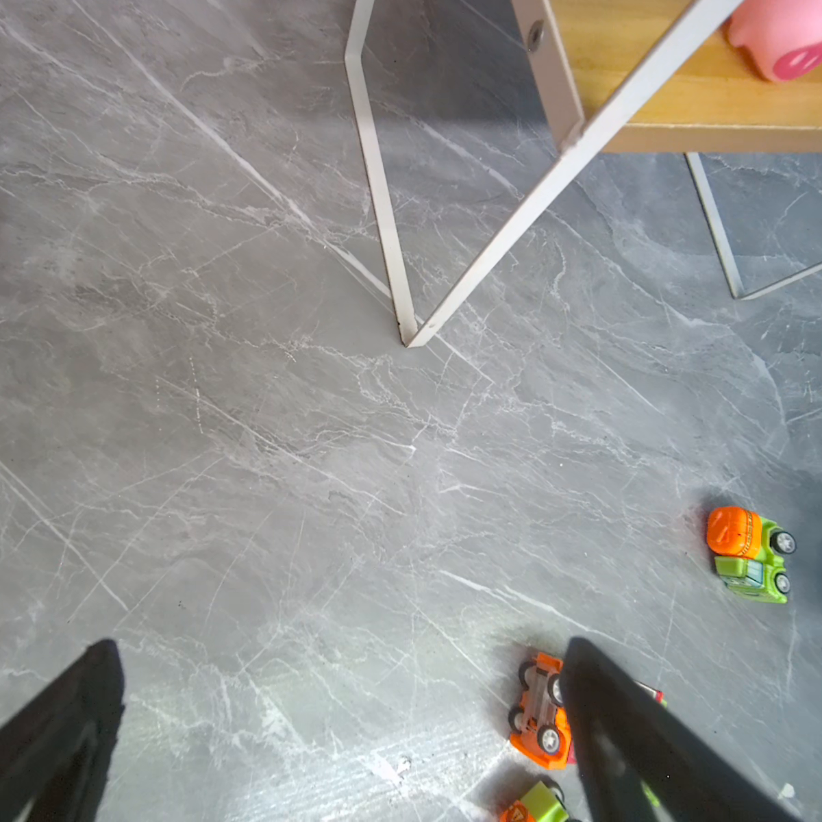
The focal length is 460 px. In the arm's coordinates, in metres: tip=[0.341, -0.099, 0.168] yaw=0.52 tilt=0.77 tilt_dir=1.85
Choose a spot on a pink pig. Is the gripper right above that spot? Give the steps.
Pink pig: pixel (787, 32)
Spot straight below the gripper: (278, 589)
Offset right in the image: about 0.137 m
Offset up in the image: about 0.166 m
Image right, in the arm's axes = (cos(yaw), sin(yaw)) = (cos(0.52), sin(0.52)) = (0.868, 0.497)
Image up, in the arm's axes = (-sin(yaw), cos(yaw)) = (-0.497, 0.868)
Move = offset right * image right + offset up * image up = 0.137 * (0.868, 0.497) + 0.166 * (-0.497, 0.868) = (0.036, 0.212) m
New position = tip + move = (0.341, -0.099) + (0.036, 0.212) = (0.377, 0.113) m
Length of the move = sqrt(0.036^2 + 0.212^2) = 0.215 m
Lined up (within 0.02 m)? 0.215 >= 0.02, so no
